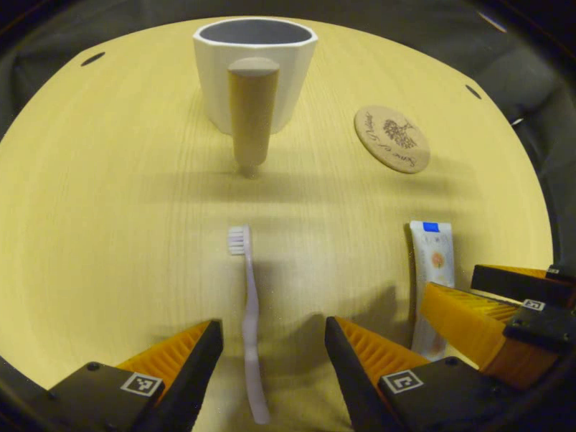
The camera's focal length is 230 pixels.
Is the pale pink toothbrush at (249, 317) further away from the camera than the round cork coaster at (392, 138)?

No.

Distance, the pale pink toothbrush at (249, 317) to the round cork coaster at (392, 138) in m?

0.205m.

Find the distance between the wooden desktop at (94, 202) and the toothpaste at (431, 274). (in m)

0.278m.

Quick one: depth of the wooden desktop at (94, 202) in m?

0.133m.

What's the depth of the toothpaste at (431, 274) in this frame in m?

0.155m.

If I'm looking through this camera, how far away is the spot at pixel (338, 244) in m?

0.156m.

